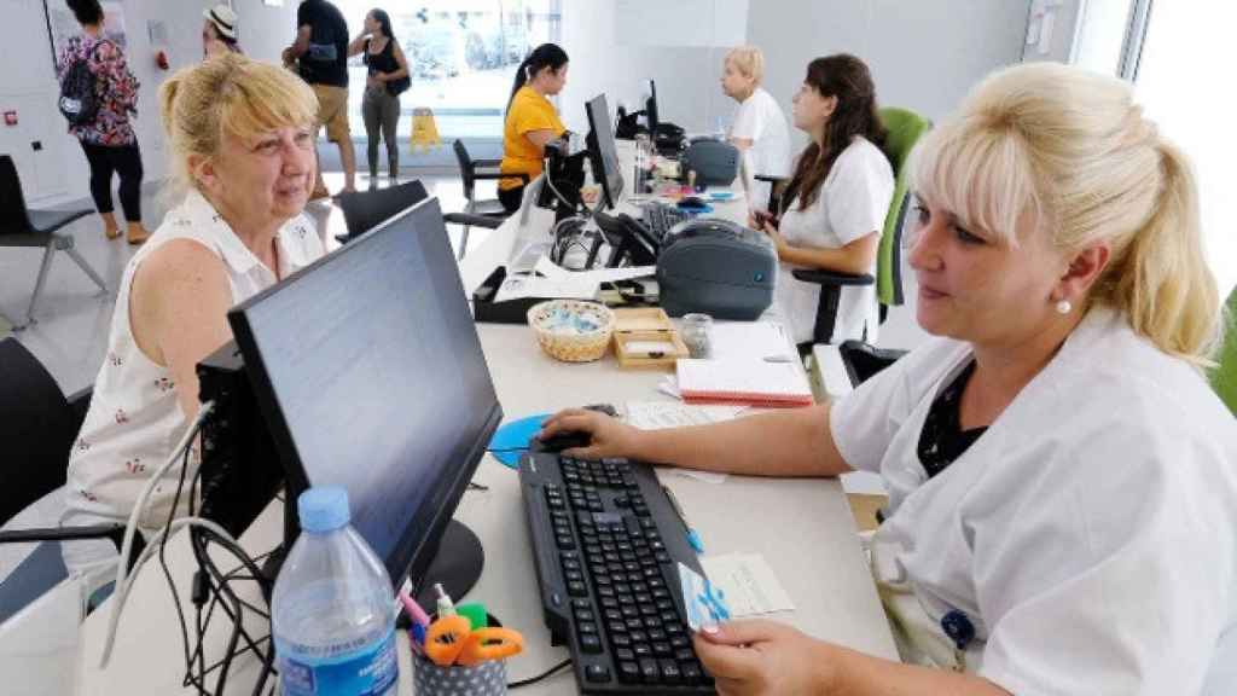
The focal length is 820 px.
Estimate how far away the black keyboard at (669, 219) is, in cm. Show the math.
Edge pixels: (656, 240), (692, 213)
Physical size across the line of sight ≈ 16.8 cm
Size in the image = √((692 - 656)² + (240 - 213)²) = 45 px
Distance = focal length · physical size / size in the image = 820 · 16.8 / 45 = 306.1 cm
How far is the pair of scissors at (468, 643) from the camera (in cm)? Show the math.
Edge pixels: (426, 629), (521, 652)
Physical size across the line of sight ≈ 8.6 cm
Size in the image = √((521 - 426)² + (652 - 629)²) = 98 px
Distance = focal length · physical size / size in the image = 820 · 8.6 / 98 = 72.0 cm
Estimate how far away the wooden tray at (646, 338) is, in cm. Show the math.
Edge pixels: (614, 351), (688, 351)
Physical size across the line of sight ≈ 16.3 cm
Size in the image = 688 - 614 = 74 px
Distance = focal length · physical size / size in the image = 820 · 16.3 / 74 = 180.6 cm
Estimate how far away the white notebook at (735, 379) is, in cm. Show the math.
Edge pixels: (675, 378), (810, 385)
Physical size across the line of sight ≈ 26.6 cm
Size in the image = √((810 - 675)² + (385 - 378)²) = 135 px
Distance = focal length · physical size / size in the image = 820 · 26.6 / 135 = 161.6 cm
